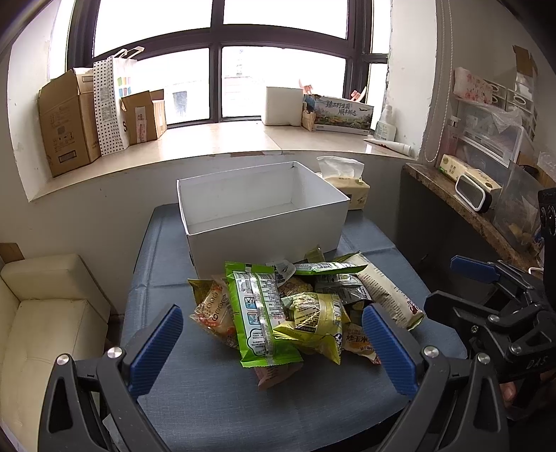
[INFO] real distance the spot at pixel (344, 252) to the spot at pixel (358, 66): 1.066 m
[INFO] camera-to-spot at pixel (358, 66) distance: 0.889 m
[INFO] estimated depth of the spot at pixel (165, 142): 0.671 m
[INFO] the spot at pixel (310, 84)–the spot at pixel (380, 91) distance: 0.367 m
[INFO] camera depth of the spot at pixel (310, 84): 0.979 m
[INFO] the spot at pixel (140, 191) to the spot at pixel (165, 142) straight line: 0.254 m
